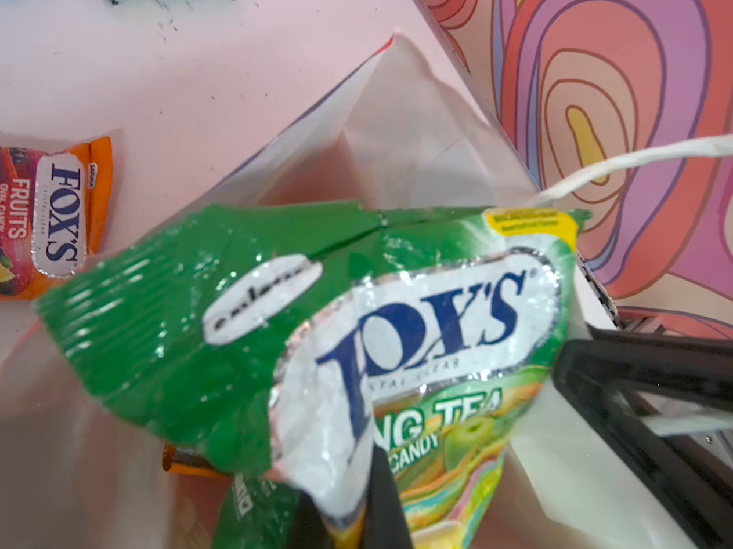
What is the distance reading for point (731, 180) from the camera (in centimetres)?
38.8

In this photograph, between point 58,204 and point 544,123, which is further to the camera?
point 544,123

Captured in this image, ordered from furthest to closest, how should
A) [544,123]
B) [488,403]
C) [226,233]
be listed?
1. [544,123]
2. [488,403]
3. [226,233]

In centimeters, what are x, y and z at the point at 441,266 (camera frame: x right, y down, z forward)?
(1.7, -0.2, 9.4)

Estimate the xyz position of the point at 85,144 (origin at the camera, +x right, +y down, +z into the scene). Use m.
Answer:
(-0.246, -0.107, 0.315)

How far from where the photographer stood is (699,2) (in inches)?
13.75

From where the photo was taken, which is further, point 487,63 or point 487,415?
point 487,63

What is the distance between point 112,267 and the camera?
0.065 m

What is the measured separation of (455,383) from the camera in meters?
0.110

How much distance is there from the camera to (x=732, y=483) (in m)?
0.111

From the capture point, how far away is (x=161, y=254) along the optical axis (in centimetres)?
6.8

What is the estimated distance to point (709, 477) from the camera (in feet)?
0.363

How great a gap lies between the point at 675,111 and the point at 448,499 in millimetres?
440

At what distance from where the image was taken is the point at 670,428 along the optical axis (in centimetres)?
11.2

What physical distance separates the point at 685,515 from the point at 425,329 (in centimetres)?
7.7

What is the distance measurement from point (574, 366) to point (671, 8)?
0.409 m

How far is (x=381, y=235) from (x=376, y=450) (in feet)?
0.143

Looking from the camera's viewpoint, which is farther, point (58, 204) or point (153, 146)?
point (153, 146)

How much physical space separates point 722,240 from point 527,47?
28.5 cm

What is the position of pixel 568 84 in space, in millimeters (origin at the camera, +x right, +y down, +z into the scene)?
(233, -208, 467)

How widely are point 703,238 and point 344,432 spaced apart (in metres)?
0.499

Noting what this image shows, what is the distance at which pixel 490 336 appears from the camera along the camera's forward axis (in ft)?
0.361

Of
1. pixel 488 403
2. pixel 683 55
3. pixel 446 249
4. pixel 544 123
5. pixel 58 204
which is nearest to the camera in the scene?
pixel 446 249
